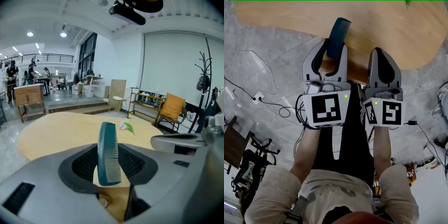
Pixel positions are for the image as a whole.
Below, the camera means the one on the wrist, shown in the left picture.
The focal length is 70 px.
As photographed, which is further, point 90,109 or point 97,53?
point 97,53

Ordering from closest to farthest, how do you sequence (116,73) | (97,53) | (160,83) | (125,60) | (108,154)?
(108,154) < (160,83) < (125,60) < (116,73) < (97,53)

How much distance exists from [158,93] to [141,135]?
3.608 ft

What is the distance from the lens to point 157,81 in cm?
143.9

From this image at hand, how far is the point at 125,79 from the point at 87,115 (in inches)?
69.02

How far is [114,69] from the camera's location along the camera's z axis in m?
2.060

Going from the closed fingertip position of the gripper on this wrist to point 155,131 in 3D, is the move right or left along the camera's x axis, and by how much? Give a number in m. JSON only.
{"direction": "right", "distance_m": 0.338}

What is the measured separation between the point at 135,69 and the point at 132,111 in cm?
115.4

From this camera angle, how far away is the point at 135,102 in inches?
60.58

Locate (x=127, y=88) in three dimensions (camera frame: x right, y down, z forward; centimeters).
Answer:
(45.7, -68.2, 186.1)

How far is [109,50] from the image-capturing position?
2.017 metres

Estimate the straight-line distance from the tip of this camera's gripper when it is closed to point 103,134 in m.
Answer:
0.021

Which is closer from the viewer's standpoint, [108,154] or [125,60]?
[108,154]

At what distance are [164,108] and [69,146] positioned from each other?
1498 mm

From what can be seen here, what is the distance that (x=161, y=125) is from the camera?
1.386m

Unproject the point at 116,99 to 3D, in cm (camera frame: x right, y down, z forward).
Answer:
(12.4, -29.4, 160.3)

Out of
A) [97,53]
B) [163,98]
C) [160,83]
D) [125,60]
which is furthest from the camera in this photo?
[97,53]

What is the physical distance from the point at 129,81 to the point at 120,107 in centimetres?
81.8

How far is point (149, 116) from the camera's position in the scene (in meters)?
1.517

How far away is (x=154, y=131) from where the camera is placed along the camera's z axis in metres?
0.451

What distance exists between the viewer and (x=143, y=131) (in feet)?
1.438

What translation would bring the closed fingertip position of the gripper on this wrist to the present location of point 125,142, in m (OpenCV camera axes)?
(0.069, 0.106, 0.218)

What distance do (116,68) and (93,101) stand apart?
1.366 m

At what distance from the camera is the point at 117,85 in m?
2.067

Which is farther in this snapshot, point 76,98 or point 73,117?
point 76,98

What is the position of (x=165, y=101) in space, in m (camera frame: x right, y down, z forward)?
(1.073, -0.205, 1.147)

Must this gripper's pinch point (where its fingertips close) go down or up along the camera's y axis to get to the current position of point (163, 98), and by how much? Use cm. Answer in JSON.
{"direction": "up", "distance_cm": 30.5}
